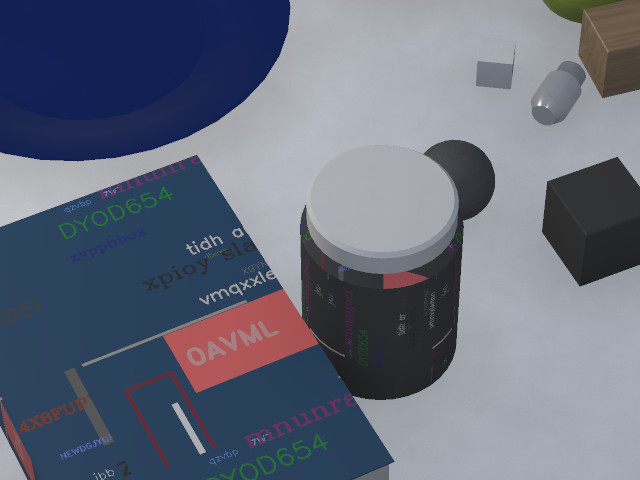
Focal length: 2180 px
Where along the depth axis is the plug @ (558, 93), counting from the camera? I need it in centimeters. Approximately 118.3 cm.
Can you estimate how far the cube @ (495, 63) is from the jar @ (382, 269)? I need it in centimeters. 24.2 cm or so.
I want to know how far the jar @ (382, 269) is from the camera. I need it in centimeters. Close to 99.7 cm.
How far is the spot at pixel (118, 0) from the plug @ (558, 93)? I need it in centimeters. I get 26.3 cm.
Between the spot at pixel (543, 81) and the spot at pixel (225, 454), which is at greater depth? The spot at pixel (543, 81), I'd say.
